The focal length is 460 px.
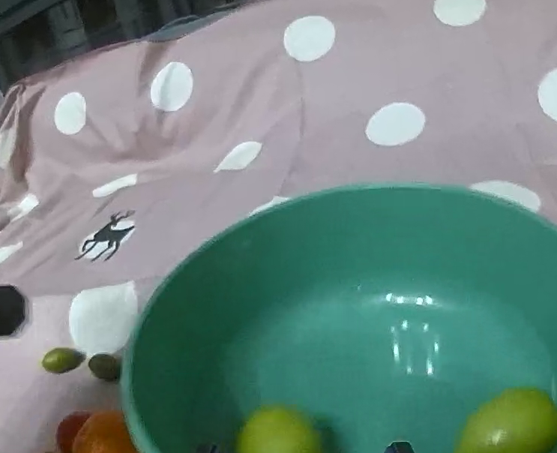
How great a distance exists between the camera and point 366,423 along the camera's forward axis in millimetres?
215

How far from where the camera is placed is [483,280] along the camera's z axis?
241 mm

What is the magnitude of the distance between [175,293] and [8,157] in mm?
650

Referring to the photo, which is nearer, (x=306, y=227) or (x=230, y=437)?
(x=230, y=437)

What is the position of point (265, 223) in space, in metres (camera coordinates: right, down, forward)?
(-0.007, -0.002, 0.266)

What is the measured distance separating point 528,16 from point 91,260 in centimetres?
57.5

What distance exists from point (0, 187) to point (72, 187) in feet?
0.566

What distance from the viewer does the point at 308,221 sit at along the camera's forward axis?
274 millimetres

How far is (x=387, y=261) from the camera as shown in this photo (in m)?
0.276

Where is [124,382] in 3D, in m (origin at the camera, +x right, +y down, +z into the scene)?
(-0.063, 0.060, 0.169)

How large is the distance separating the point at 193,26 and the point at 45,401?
57.6 centimetres

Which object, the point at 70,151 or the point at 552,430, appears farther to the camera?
the point at 70,151

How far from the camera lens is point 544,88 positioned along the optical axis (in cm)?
44.6

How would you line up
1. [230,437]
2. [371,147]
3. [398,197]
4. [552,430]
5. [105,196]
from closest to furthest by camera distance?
1. [552,430]
2. [230,437]
3. [398,197]
4. [371,147]
5. [105,196]

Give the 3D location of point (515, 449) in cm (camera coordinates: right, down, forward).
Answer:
(9.7, 8.6, 15.3)

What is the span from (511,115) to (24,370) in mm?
544

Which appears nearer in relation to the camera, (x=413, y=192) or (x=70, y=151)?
(x=413, y=192)

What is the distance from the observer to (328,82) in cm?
57.9

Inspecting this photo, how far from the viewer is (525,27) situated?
467mm

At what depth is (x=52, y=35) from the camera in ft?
4.243

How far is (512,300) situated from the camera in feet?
0.737

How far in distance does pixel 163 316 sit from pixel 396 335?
0.134m

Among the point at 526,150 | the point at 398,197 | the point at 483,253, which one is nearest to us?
the point at 483,253
